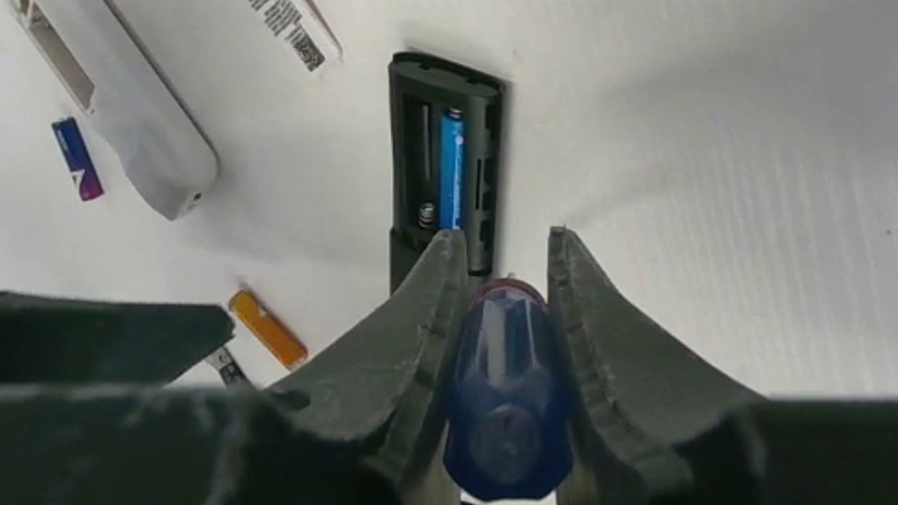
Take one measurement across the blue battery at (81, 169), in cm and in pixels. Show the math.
Physical size: about 4.1 cm
Endpoints: (63, 121), (93, 198)
Size in the image = sqrt((93 - 63)^2 + (198 - 121)^2) = 83 px
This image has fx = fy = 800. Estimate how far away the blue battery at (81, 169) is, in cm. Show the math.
Distance = focal length * physical size / size in the image = 800 * 4.1 / 83 = 39.5 cm
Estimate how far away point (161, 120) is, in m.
0.319
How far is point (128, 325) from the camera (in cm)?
28.7
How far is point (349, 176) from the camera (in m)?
0.280
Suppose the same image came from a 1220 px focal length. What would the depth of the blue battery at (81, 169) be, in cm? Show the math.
Distance = focal length * physical size / size in the image = 1220 * 4.1 / 83 = 60.3 cm
